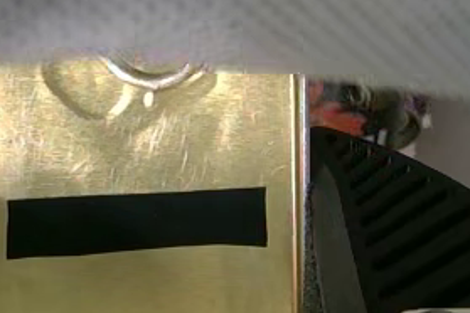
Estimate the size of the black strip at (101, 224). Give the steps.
Physical span: about 4.1 cm
Endpoints: (7, 229), (265, 217)
Span in pixels = sqrt((265 - 7)^2 + (229 - 217)^2) = 258 px
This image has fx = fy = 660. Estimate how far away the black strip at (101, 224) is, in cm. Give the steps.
Distance = focal length * physical span / span in pixels = 660 * 4.1 / 258 = 10.5 cm
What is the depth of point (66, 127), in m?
0.10
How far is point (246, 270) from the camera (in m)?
0.11
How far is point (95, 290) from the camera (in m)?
0.10
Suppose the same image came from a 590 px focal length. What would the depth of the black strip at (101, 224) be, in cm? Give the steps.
Distance = focal length * physical span / span in pixels = 590 * 4.1 / 258 = 9.4 cm
